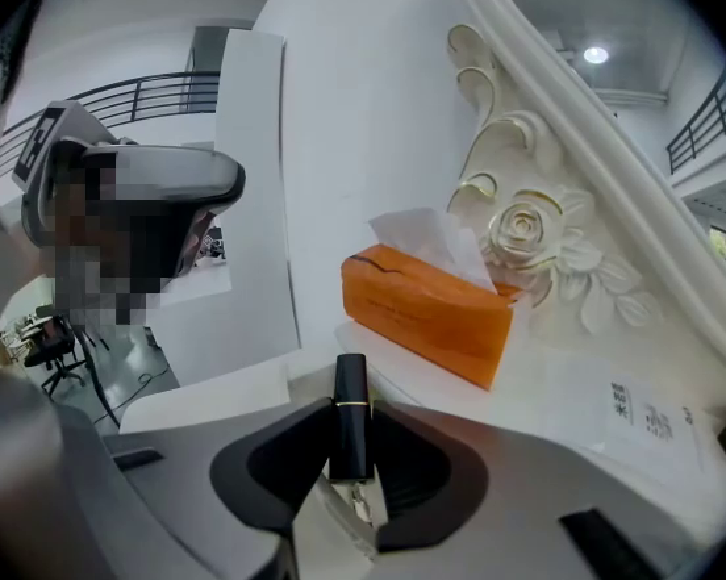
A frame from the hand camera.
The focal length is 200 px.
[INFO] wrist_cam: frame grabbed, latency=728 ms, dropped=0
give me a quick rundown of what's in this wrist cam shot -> The gripper has a dark, lipstick-like tube between its fingertips, above a white surface. Behind it are a pack of tissues, an ornate white frame with a carved rose, and a clear bag with a printed label. A pixelated patch covers part of a grey device on the left, with railings, an office chair and a ceiling light in the background.
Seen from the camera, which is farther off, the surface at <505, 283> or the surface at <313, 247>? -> surface at <313, 247>
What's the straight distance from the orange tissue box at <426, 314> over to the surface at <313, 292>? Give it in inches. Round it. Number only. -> 22
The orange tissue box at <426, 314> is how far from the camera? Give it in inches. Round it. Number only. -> 5
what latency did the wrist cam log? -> The wrist cam logged a latency of 728 ms.
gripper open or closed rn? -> closed on a slim tube
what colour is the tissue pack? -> orange
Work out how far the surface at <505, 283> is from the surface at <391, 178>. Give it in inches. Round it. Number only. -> 8
